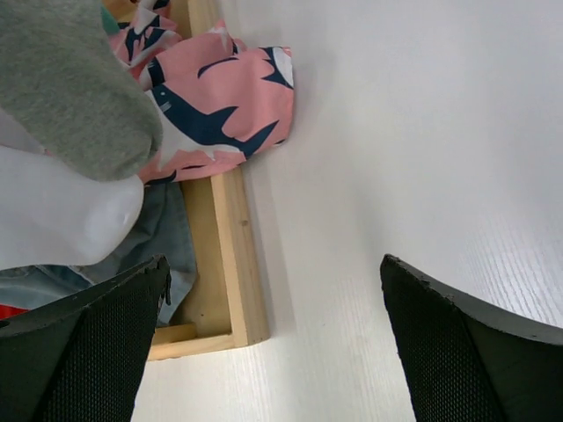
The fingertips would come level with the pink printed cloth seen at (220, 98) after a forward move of 236 millimetres.
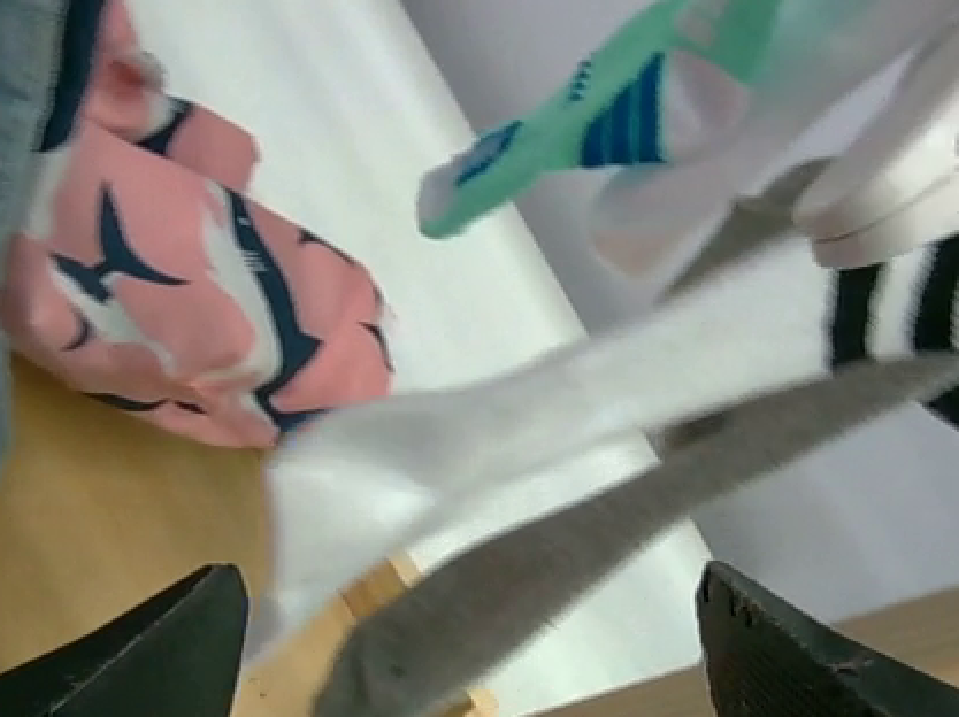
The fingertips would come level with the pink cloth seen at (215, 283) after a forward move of 204 millimetres.
